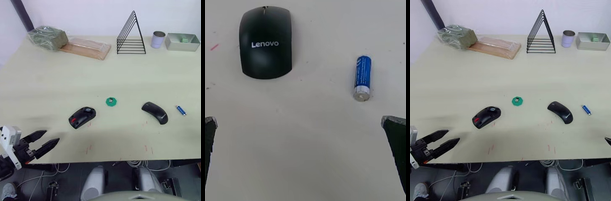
The distance between the lens and the battery at (x=362, y=77) is 23 centimetres.
Pixel (x=209, y=86) and the battery at (x=362, y=77) sit about 15 centimetres from each other.
The scene depth at pixel (x=327, y=94) is 23 centimetres.
The z-distance from the camera to pixel (x=259, y=100) is 22 centimetres.
In the real scene, pixel (x=306, y=132) and the mouse cover at (x=266, y=50) are separated by 9 centimetres, point to point.
Measured from the camera, the mouse cover at (x=266, y=50) is 23 centimetres away.
By my estimate, pixel (x=338, y=90) is 23 centimetres from the camera.
